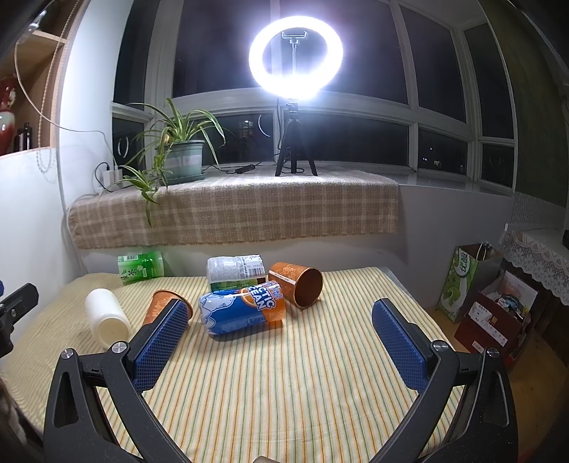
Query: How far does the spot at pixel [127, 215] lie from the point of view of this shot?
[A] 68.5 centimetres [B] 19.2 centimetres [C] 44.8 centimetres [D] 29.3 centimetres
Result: [C] 44.8 centimetres
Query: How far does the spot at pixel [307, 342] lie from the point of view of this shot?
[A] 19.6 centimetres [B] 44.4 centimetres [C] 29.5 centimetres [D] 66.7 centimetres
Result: [C] 29.5 centimetres
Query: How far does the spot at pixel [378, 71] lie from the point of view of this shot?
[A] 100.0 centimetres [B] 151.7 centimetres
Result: [A] 100.0 centimetres
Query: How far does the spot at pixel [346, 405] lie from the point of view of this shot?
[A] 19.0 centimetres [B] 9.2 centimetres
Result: [A] 19.0 centimetres
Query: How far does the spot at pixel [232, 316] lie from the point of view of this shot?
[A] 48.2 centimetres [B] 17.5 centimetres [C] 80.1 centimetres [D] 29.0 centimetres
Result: [D] 29.0 centimetres
